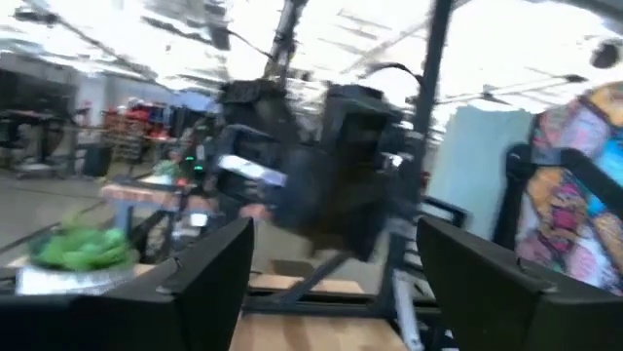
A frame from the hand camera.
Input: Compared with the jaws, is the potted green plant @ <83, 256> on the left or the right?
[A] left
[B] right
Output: [A] left
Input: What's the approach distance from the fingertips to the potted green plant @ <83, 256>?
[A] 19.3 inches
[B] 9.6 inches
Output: [B] 9.6 inches
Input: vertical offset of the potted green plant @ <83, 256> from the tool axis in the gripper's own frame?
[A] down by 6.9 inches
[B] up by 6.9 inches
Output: [A] down by 6.9 inches
